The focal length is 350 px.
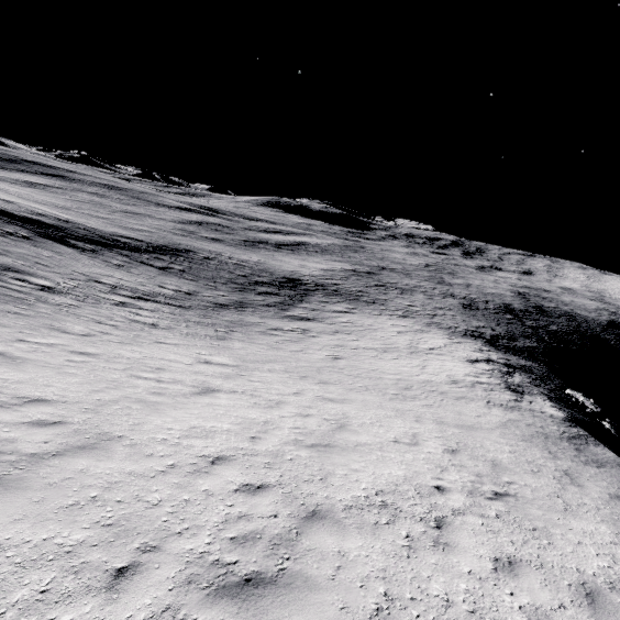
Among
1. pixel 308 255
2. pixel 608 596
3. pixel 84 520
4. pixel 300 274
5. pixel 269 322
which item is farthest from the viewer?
pixel 308 255

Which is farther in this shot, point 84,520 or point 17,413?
point 17,413

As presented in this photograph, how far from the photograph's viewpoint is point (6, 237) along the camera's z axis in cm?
2444

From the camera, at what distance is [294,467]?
699cm

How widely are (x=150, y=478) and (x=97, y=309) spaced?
14.9 metres

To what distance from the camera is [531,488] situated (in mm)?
7978

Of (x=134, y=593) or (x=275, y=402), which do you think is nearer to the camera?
(x=134, y=593)

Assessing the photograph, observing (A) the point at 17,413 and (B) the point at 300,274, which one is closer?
(A) the point at 17,413

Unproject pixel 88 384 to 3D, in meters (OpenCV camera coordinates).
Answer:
(-5.56, 1.88, 9.10)

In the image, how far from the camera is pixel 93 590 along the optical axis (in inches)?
143

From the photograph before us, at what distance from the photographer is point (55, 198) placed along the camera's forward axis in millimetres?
53421

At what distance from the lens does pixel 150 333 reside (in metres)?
16.5

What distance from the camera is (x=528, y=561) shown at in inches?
211

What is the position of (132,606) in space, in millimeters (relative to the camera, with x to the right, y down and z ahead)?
(-1747, 2931, 3530)

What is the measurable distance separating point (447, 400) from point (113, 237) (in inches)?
1375

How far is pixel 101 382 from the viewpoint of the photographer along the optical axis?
9.48m

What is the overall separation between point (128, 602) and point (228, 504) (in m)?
1.98

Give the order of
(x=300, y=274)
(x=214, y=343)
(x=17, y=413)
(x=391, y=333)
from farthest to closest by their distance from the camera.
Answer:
(x=300, y=274), (x=391, y=333), (x=214, y=343), (x=17, y=413)

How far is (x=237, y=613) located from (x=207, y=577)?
22.6 inches

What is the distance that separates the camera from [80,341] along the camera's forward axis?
1266cm

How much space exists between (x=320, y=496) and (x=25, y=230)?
32.2 m

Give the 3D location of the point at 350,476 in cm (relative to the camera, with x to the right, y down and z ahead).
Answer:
(82, 338, 706)

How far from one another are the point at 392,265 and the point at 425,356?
1922 inches
